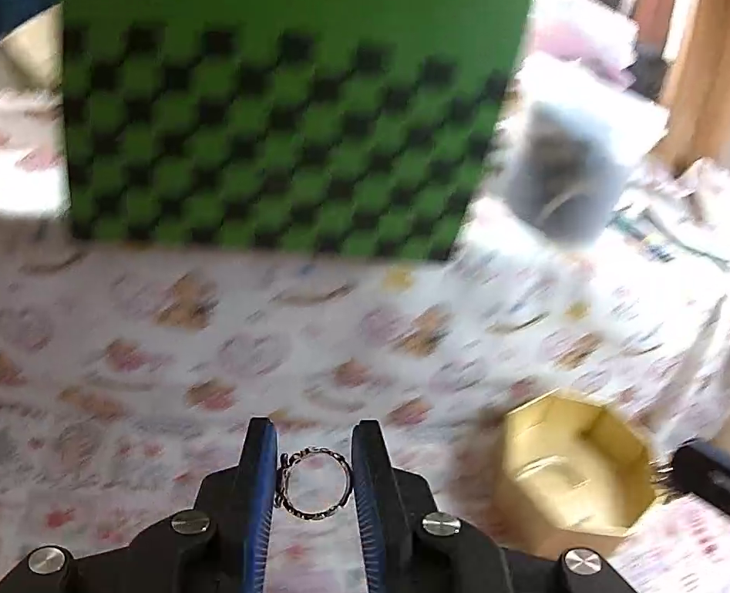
Query: If I'm looking through this camera, how far away is the gold octagonal tin at column 573, row 474?
Result: 12.1 inches
Query: Judging by depth only, is the surface at column 655, row 88 nearer to the viewer than the surface at column 388, row 322? Return a boolean.
Result: False
Query: Check whether the surface at column 487, row 375 lies at a greater depth than the surface at column 206, row 136. Return a boolean.
Result: True
Query: Which sits in front relative to the camera, the surface at column 282, row 439 or the surface at column 193, row 252?
Result: The surface at column 193, row 252
Query: The gold octagonal tin at column 573, row 474 is how far from the surface at column 402, row 48?
Result: 11.9 inches
Query: Measure the straight-line distance from the surface at column 388, row 322 to the surface at column 655, row 88.
Result: 17.2 inches
Query: Depth to the surface at column 402, row 48, please.
Result: 6.0 inches
